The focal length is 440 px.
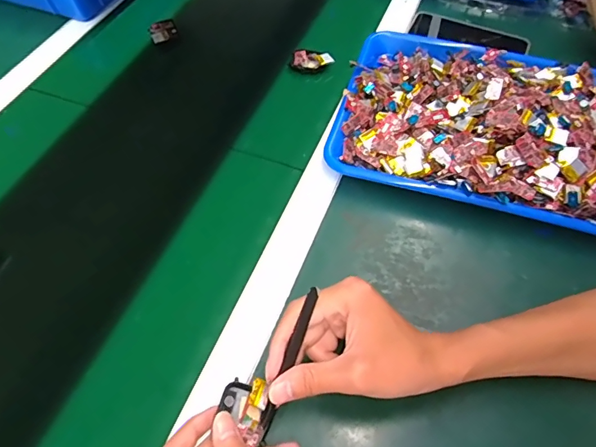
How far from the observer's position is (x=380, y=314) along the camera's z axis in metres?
0.316

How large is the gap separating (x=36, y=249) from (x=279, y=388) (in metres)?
0.687

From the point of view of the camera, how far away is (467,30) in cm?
63.1

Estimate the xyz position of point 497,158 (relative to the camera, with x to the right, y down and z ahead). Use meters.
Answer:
(0.202, -0.066, 0.438)

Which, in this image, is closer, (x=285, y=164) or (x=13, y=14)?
(x=285, y=164)

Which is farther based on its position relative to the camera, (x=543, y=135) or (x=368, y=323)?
(x=543, y=135)

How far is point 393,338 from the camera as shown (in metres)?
0.310

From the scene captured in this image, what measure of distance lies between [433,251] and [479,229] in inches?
2.06

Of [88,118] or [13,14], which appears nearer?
[13,14]

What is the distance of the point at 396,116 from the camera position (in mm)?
487

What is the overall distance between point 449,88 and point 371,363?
0.355 metres

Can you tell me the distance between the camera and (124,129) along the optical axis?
857 mm

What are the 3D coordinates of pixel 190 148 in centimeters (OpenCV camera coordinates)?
(-21.8, -15.3, 90.1)

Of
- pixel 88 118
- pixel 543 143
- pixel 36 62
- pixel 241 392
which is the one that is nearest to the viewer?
pixel 241 392

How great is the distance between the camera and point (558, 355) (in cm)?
33.5

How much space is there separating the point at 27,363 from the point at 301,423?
62.6 cm

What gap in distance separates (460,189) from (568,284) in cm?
13.3

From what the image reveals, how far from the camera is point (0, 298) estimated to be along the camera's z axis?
0.769m

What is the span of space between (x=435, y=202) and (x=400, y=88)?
6.15 inches

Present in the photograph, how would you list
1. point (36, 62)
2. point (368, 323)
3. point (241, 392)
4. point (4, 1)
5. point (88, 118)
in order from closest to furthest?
1. point (368, 323)
2. point (241, 392)
3. point (36, 62)
4. point (4, 1)
5. point (88, 118)

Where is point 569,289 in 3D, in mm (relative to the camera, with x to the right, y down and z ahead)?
(256, 62, 412)

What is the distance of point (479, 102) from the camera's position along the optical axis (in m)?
0.484

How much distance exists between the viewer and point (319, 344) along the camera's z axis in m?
0.346
